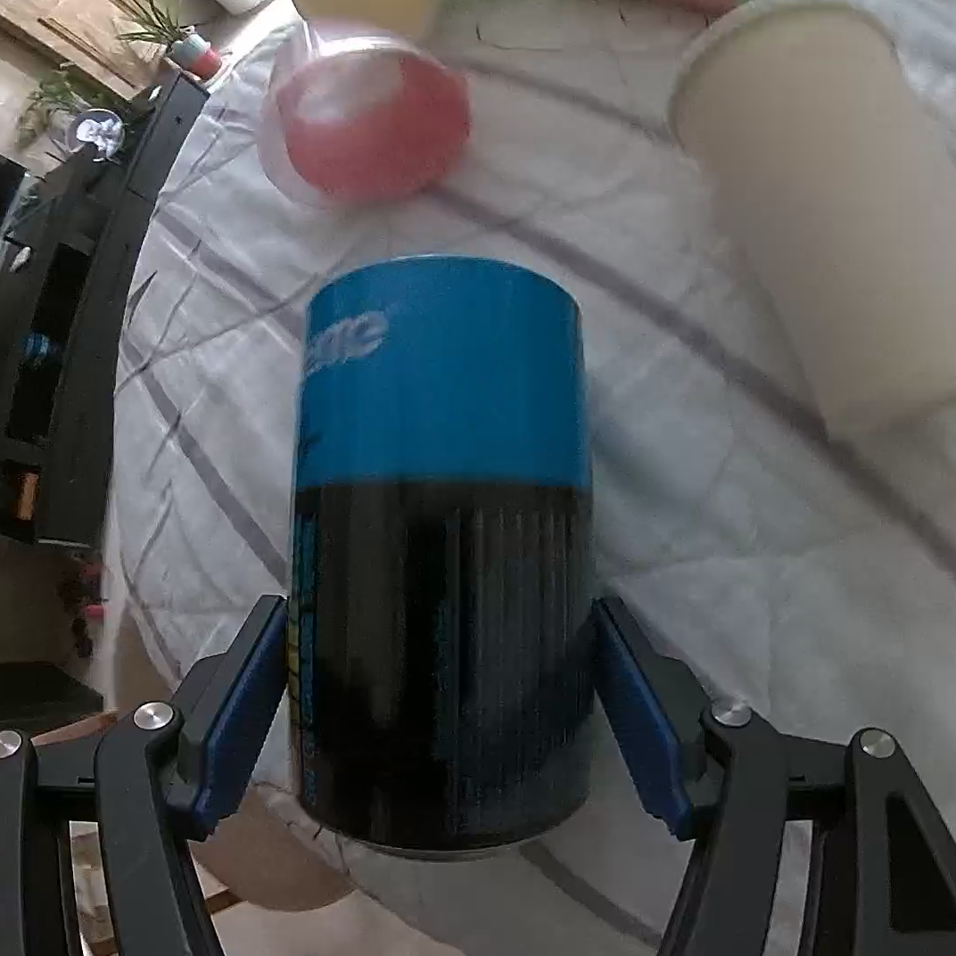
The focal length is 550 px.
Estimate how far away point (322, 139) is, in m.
0.151
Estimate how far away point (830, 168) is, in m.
0.074
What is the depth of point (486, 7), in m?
0.185
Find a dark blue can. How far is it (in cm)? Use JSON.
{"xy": [440, 637], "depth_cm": 8.6}
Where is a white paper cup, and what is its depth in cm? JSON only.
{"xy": [796, 110], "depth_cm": 7.5}
